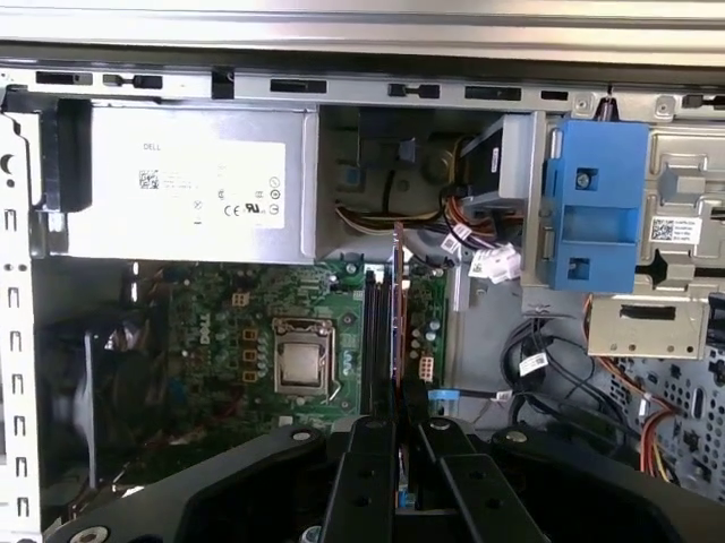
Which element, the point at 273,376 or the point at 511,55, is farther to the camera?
the point at 273,376

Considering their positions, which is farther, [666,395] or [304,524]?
[666,395]

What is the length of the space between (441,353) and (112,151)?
28.4 cm

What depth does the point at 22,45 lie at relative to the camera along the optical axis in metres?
0.21

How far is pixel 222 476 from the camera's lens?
9.1cm

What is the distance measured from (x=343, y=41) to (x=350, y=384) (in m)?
0.27

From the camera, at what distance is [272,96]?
212 millimetres

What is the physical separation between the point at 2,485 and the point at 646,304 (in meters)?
0.35

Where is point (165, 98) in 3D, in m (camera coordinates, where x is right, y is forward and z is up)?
(-0.096, 0.217, 0.087)

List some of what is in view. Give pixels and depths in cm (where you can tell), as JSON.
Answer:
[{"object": "ram", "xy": [399, 329]}, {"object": "blue bracket", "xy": [590, 204], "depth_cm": 21.3}, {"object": "power supply", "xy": [187, 180], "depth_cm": 22.7}, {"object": "socket", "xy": [304, 360], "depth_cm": 37.9}]

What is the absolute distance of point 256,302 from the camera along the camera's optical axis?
37.9 cm

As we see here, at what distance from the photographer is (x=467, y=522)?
0.07 metres

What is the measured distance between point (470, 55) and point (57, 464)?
0.30m

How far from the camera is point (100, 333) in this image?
0.25m

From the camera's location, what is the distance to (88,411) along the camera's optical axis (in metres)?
0.24

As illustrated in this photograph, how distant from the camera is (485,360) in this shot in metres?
0.40

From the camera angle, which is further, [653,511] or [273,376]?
[273,376]

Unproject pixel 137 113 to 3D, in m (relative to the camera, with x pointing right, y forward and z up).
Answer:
(-0.113, 0.223, 0.082)
